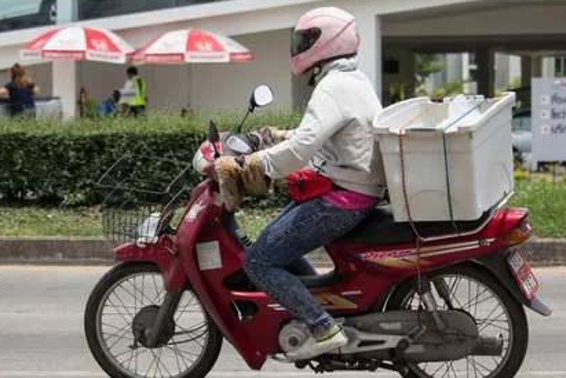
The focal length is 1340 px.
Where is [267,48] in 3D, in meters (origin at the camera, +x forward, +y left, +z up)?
(30.55, 0.35, 3.19)

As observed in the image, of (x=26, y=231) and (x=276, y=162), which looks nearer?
(x=276, y=162)

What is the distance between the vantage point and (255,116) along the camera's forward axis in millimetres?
15565

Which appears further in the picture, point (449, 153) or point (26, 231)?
point (26, 231)

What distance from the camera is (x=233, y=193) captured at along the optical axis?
6435 millimetres

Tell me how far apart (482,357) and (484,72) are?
34755 mm

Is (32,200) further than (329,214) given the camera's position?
Yes

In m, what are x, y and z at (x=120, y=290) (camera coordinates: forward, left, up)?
(6.98, 0.85, -0.53)

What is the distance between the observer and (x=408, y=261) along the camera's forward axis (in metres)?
6.48

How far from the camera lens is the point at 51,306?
33.9 feet

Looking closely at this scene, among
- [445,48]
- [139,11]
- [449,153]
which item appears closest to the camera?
[449,153]

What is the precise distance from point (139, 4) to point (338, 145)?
2243 cm

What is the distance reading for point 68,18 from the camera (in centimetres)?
2867

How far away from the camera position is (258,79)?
30.7m

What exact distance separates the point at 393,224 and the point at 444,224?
0.25m

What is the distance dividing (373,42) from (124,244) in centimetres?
2210

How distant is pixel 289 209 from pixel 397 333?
81 cm

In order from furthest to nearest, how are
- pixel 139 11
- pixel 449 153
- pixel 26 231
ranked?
pixel 139 11
pixel 26 231
pixel 449 153

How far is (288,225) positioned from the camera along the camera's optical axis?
6539mm

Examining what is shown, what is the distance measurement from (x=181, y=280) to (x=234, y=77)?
2431cm

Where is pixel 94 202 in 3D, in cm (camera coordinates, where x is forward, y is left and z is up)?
(1489, 210, -15)

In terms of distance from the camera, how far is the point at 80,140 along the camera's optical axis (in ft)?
48.8

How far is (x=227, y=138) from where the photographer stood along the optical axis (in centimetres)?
648
